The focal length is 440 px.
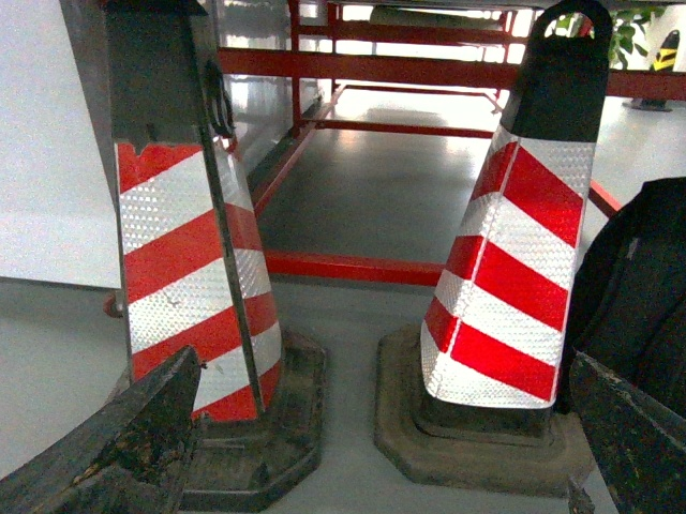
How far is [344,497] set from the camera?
0.66 meters

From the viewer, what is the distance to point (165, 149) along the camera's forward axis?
474mm

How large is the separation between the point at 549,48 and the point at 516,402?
1.650 feet

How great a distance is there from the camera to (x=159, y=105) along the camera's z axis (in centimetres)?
45.7

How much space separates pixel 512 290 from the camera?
1.956 ft

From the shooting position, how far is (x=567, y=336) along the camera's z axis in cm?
75.0

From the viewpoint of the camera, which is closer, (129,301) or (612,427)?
(612,427)

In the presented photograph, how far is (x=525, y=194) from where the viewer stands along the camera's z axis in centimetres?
54.2

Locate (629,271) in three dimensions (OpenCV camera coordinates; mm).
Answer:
(445, 4, 666)

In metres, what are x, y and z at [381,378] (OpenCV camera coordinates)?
(0.065, 0.214, 0.833)

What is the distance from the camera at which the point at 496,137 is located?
56.6cm

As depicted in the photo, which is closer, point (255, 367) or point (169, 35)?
point (169, 35)

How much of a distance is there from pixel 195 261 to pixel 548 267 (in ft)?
1.52

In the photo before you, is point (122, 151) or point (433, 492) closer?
point (122, 151)

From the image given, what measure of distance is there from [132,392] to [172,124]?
0.45 metres

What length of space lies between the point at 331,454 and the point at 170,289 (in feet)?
1.28

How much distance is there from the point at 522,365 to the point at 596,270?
0.763 feet

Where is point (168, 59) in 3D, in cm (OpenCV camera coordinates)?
(-18.4, -21.7, 43.9)

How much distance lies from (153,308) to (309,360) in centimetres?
34.5

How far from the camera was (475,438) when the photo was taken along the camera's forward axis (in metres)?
0.71

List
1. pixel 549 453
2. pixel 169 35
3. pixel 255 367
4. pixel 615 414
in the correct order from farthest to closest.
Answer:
pixel 549 453, pixel 255 367, pixel 169 35, pixel 615 414

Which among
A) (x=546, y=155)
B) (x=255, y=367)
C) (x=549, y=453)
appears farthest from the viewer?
(x=549, y=453)

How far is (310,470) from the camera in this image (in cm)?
67.8
